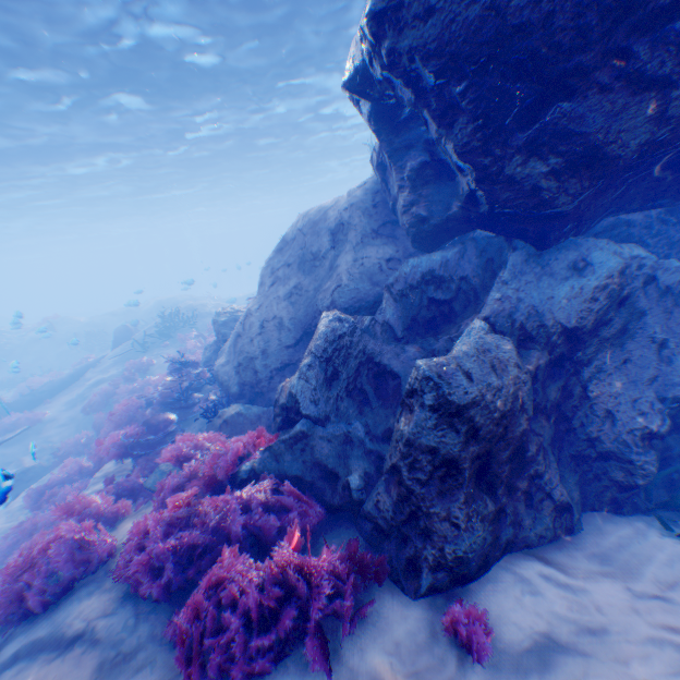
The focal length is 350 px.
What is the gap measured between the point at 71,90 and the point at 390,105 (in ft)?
50.1

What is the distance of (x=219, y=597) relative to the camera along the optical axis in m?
3.25

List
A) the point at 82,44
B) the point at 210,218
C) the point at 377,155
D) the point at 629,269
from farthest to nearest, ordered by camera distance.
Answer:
the point at 210,218
the point at 82,44
the point at 377,155
the point at 629,269

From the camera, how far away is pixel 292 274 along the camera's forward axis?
8.01 meters

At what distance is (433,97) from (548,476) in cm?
501

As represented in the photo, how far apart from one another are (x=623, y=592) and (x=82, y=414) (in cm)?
1838

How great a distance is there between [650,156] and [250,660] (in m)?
6.27

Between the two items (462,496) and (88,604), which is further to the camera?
(88,604)

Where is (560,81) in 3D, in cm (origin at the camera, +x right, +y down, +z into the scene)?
(232, -272, 368)

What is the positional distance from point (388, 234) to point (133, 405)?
9.24 metres

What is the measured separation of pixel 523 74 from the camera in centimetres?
380

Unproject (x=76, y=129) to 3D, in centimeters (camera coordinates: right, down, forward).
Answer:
(-1284, -1029, 1712)

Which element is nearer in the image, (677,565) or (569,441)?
(677,565)

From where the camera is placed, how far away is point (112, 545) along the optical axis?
15.4 ft

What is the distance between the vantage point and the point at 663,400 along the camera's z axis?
15.5 feet

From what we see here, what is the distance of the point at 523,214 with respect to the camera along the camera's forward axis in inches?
190

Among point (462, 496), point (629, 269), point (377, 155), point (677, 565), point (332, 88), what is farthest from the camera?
point (332, 88)

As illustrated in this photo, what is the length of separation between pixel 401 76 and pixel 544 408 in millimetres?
4641

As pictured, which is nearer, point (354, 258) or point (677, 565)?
point (677, 565)

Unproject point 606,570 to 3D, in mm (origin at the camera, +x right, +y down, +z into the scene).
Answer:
(2929, 2534, 3809)

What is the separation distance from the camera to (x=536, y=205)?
14.9 feet

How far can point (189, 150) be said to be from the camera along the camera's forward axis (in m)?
23.5

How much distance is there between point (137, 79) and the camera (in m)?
13.8
